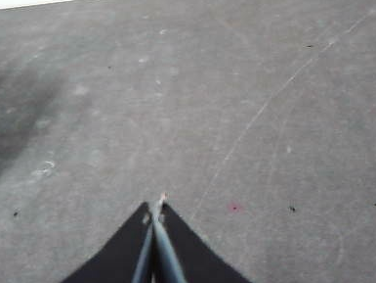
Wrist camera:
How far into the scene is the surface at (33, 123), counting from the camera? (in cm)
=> 42.3
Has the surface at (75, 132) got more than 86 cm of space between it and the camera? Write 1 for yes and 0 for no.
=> 0
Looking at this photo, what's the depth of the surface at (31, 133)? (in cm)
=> 40.8
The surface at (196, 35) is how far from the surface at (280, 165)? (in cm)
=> 27.6
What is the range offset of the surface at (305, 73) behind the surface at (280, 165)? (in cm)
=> 10.9
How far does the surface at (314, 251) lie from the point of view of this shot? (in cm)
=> 26.6
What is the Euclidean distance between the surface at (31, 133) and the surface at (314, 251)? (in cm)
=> 27.3
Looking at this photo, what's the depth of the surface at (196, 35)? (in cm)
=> 55.7
